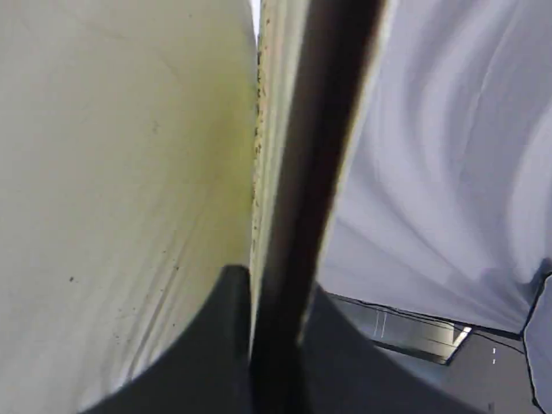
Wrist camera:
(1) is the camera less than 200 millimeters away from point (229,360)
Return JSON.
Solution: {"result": true}
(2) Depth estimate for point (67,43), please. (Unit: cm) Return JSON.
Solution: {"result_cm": 13.6}
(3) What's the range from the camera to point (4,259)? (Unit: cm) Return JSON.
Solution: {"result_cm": 13.3}
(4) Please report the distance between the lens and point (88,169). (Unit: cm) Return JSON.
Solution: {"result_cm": 16.2}
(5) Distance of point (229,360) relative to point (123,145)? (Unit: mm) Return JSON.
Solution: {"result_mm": 123}
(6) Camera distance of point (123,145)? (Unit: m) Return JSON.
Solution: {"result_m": 0.181}
